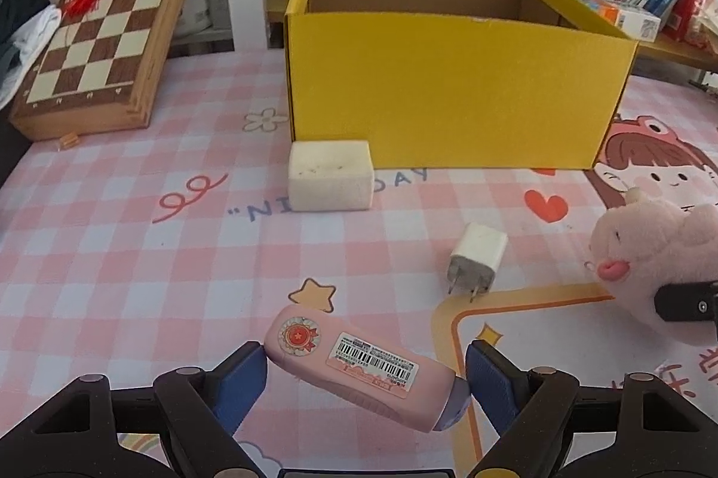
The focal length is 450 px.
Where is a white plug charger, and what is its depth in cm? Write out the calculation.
Pixel: (478, 261)
Opposite edges: (463, 292), (487, 226)
Apparent size = √((487 − 463)² + (292 − 226)²) = 70 px
True size ≈ 3.9 cm
Distance = focal length × true size ÷ apparent size = 450 × 3.9 ÷ 70 = 25.1 cm
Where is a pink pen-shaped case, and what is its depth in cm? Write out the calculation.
Pixel: (362, 370)
Opposite edges: (269, 327), (463, 412)
Apparent size = √((463 − 269)² + (412 − 327)²) = 212 px
True size ≈ 7.0 cm
Distance = focal length × true size ÷ apparent size = 450 × 7.0 ÷ 212 = 14.9 cm
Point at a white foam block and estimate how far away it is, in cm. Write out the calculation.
Pixel: (330, 176)
Opposite edges: (287, 177), (375, 175)
Apparent size = √((375 − 287)² + (177 − 175)²) = 88 px
True size ≈ 5.3 cm
Distance = focal length × true size ÷ apparent size = 450 × 5.3 ÷ 88 = 27.1 cm
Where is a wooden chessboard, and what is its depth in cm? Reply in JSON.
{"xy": [111, 27], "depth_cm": 33.4}
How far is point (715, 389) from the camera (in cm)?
19.6
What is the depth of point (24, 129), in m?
0.321
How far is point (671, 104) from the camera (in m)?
0.448
